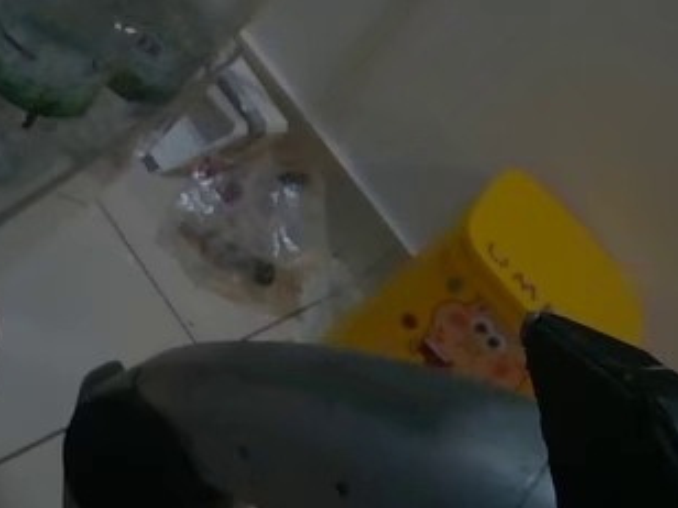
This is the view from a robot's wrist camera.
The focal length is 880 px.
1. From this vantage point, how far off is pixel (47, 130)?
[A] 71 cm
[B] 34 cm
B
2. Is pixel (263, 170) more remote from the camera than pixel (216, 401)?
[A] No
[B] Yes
B
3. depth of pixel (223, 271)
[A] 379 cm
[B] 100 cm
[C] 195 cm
B
